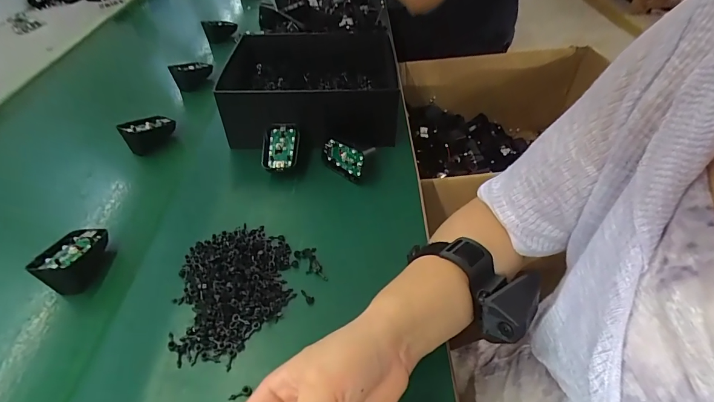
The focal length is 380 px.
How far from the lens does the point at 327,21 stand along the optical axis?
69.1 cm

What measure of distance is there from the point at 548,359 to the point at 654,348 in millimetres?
102

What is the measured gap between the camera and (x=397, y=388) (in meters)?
0.236

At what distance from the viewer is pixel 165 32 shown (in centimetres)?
109.5

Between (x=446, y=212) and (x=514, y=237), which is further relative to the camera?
(x=446, y=212)

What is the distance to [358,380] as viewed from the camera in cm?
21.1

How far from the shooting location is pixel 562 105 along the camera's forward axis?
90.6cm

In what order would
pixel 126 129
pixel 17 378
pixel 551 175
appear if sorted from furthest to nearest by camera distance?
pixel 126 129 > pixel 17 378 > pixel 551 175

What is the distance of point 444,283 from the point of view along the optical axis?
286mm

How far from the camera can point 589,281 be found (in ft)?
0.768

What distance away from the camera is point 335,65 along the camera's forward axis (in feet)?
2.106

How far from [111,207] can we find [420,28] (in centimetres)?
62.8

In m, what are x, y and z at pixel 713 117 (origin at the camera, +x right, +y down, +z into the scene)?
(0.163, -0.038, 0.172)

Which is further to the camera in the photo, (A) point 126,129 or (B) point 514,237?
(A) point 126,129

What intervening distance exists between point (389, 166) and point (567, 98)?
63.9 centimetres

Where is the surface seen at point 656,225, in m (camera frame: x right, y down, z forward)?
(0.153, 0.012, 0.192)

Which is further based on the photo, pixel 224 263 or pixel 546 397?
pixel 224 263

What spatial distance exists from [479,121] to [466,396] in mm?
669

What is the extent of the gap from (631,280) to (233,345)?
0.954ft

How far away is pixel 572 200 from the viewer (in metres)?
0.273

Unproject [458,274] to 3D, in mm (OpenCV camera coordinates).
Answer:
(79, 57, 293)

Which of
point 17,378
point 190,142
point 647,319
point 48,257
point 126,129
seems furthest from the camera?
point 190,142

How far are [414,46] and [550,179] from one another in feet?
2.015
